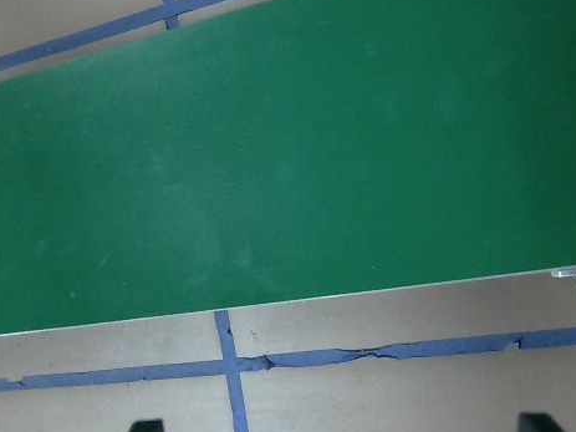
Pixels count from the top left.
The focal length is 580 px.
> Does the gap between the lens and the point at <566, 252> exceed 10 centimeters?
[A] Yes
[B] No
[A]
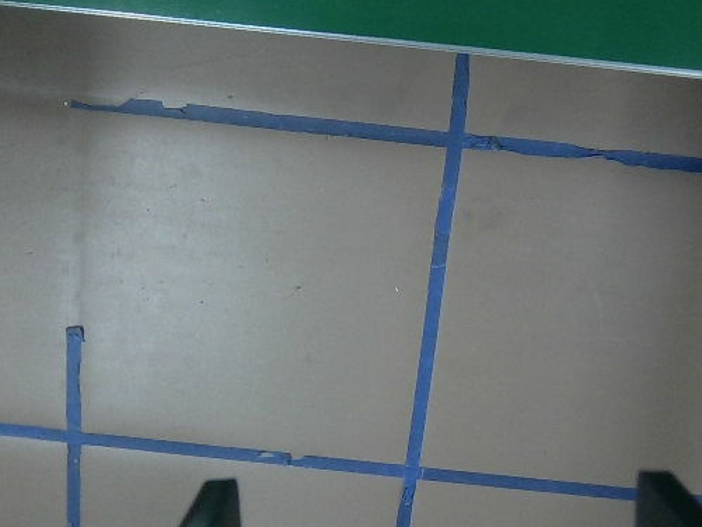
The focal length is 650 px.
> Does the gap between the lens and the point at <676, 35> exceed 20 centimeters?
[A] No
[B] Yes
[B]
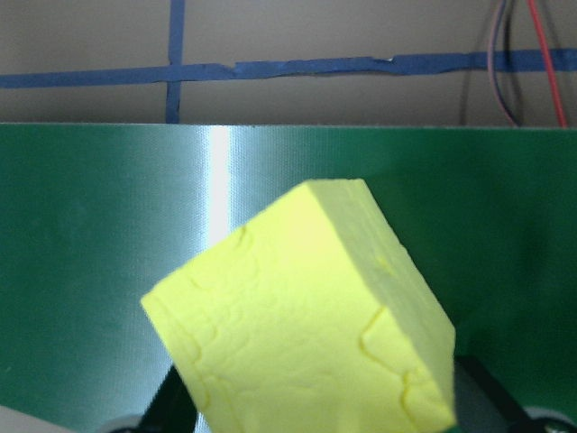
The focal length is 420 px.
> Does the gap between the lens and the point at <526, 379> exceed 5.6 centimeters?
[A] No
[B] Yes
[B]
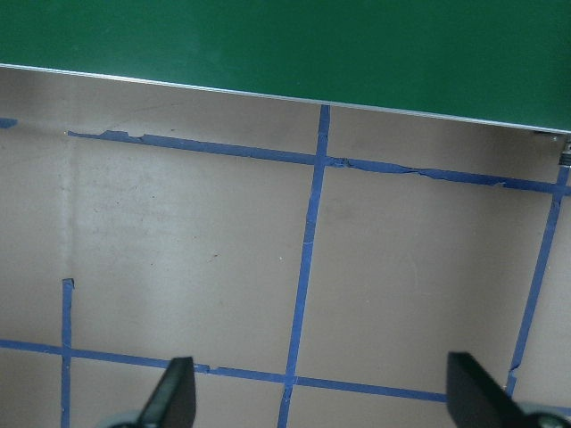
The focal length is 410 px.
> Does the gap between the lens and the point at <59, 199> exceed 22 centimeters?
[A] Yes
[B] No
[A]
